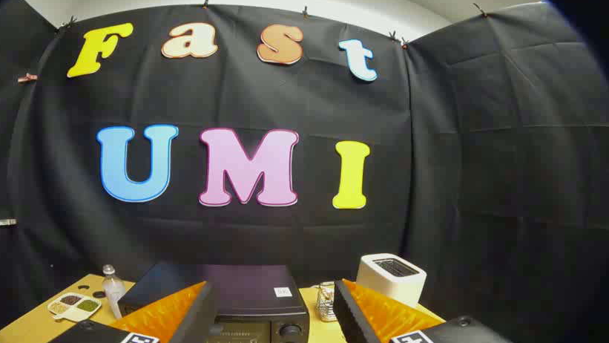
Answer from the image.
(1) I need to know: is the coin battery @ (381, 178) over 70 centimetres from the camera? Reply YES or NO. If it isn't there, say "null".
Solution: null
